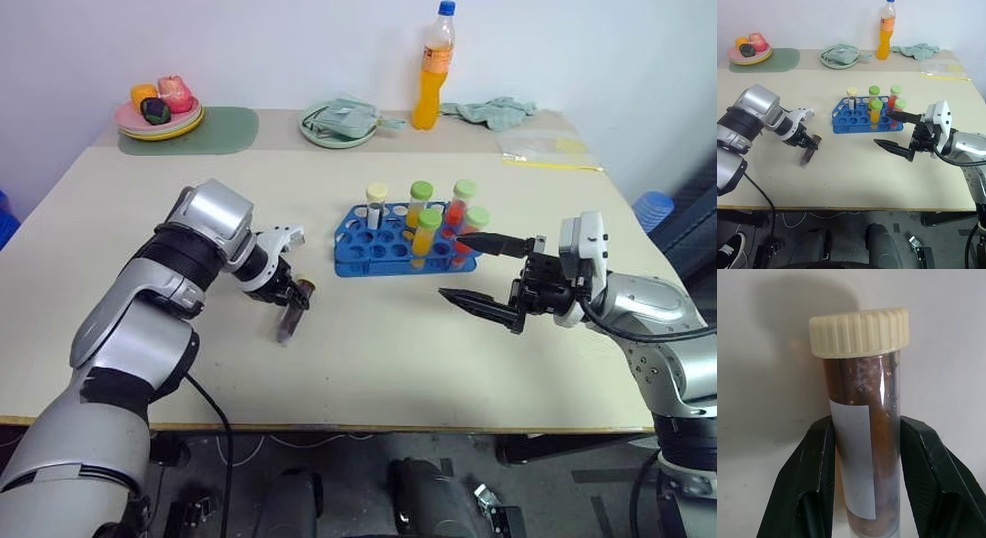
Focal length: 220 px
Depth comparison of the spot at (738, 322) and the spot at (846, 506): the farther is the spot at (846, 506).
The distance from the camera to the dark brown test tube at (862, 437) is eight centimetres.
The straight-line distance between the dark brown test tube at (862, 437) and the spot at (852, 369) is three centimetres.
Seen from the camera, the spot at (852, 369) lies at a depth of eight centimetres.
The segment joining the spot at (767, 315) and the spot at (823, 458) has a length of six centimetres.
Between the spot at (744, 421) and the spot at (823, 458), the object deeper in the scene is the spot at (744, 421).
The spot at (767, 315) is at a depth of eight centimetres.
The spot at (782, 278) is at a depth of eight centimetres.
